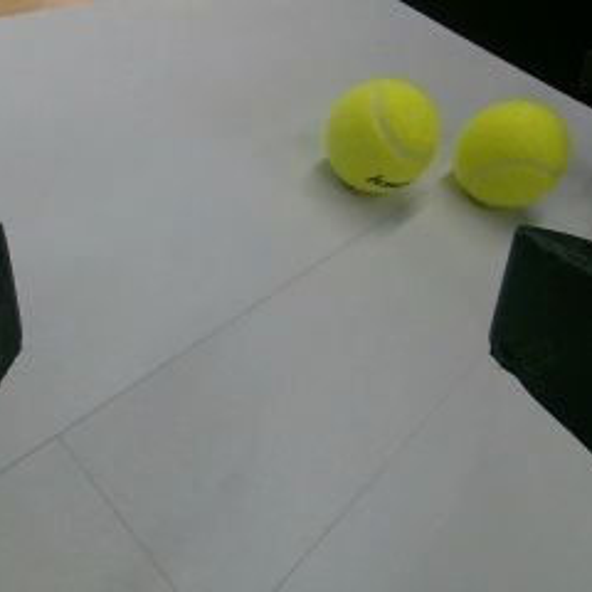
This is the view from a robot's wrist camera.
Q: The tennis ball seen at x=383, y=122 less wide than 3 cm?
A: nope
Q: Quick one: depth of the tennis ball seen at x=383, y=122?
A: 29.4 cm
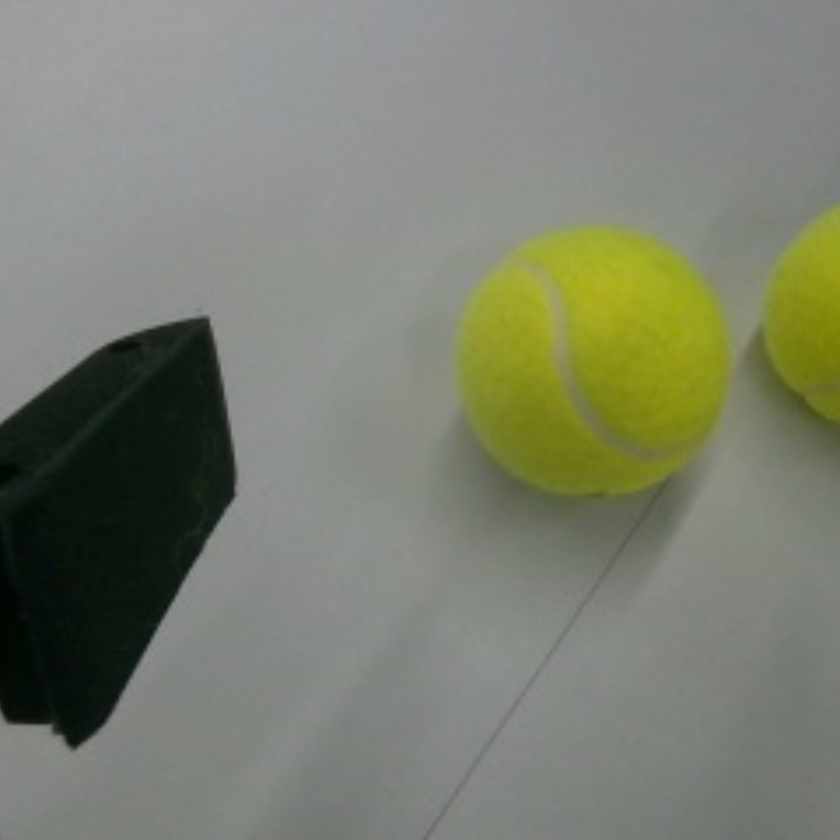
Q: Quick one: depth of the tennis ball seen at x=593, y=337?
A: 16.0 cm
